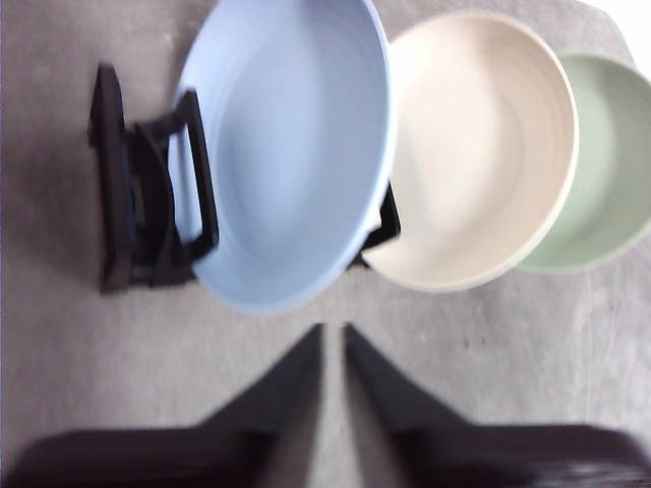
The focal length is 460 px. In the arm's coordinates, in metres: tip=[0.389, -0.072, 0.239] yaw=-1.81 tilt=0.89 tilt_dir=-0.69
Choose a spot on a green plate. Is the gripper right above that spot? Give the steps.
Green plate: pixel (604, 218)
Going straight down, the gripper lands at: (170, 412)
Gap right in the image ≈ 0.315 m
Gap up in the image ≈ 0.158 m
Image right, in the arm's axes = (cos(yaw), sin(yaw)) = (cos(-1.81), sin(-1.81)) = (-0.237, -0.972)
Image up, in the arm's axes = (-sin(yaw), cos(yaw)) = (0.972, -0.237)
Move = gap right × image right + gap up × image up = 0.315 × (-0.237, -0.972) + 0.158 × (0.972, -0.237) = (0.079, -0.344) m
Target = tip + move = (0.389, -0.072) + (0.079, -0.344) = (0.468, -0.416) m
Distance to move = √(0.079² + (-0.344)²) = 0.353 m
Lined up (within 0.02 m)? 0.353 ≥ 0.02, so no
